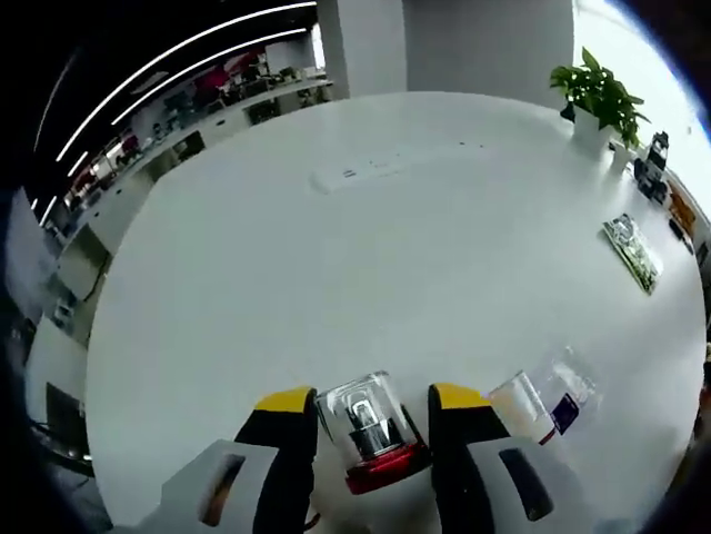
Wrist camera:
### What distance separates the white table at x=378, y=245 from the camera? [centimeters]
19.2 centimeters.

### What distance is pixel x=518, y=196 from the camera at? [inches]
8.9 inches.

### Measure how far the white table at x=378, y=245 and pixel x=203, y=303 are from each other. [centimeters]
16.4 centimeters.

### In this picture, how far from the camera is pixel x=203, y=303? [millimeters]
174 millimeters.

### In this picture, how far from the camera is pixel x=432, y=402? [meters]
0.091 meters.

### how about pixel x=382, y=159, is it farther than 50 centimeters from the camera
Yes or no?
No.

